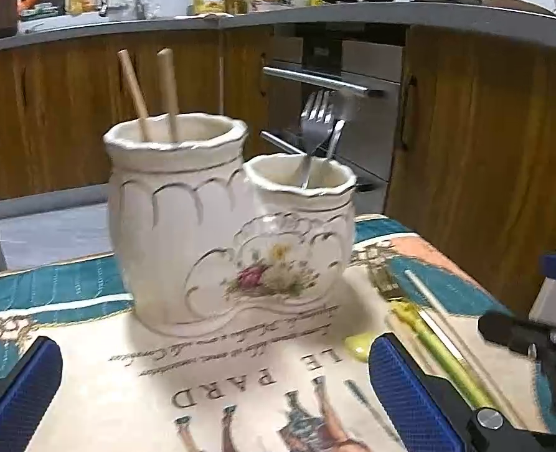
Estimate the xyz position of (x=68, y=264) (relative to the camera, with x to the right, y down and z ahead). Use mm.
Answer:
(-177, 33, 289)

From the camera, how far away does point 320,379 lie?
0.729 ft

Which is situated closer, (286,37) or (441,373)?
(441,373)

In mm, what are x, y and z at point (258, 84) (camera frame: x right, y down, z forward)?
(-55, -487, 1257)

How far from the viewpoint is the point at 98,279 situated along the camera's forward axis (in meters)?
0.279

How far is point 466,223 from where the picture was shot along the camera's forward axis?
606mm

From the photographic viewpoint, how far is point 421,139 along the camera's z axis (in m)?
0.674

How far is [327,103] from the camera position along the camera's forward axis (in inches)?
11.70

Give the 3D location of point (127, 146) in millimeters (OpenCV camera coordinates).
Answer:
(-76, -42, 183)

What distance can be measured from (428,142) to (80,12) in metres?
1.827

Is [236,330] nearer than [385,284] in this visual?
Yes

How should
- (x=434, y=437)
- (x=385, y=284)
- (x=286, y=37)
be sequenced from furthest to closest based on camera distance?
1. (x=286, y=37)
2. (x=385, y=284)
3. (x=434, y=437)

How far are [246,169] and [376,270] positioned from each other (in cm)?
15.9

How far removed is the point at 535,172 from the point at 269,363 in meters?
0.479

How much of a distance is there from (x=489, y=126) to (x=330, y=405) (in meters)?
0.514

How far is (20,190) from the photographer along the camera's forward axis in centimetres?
134.8

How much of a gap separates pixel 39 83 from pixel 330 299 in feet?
4.777

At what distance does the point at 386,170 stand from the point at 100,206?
1.246m

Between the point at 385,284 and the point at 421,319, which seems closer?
the point at 421,319

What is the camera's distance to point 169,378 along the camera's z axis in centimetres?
20.9

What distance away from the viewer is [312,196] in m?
0.232

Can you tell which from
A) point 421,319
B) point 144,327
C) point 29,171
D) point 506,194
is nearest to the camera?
point 144,327

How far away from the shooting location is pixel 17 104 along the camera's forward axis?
1192 mm
